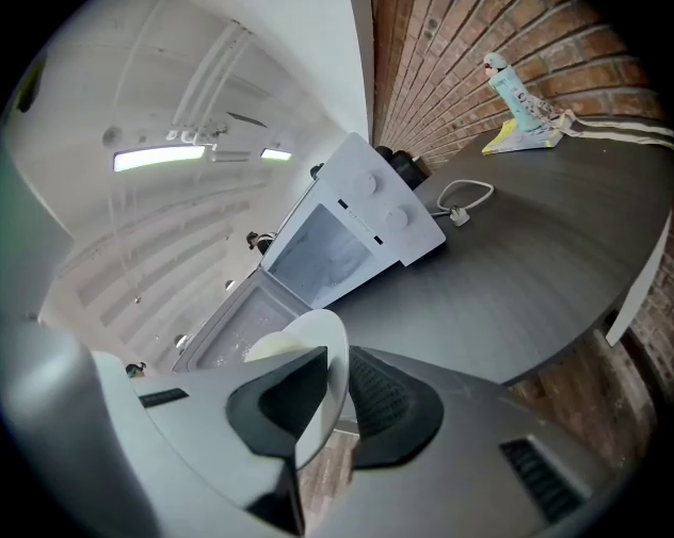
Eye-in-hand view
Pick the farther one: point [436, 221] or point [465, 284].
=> That's point [436, 221].
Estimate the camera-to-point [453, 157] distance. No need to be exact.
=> Depth: 51 centimeters.
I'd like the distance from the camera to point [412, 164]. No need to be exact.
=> Close to 115 centimeters.
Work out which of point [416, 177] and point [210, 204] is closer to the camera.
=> Point [416, 177], I think.
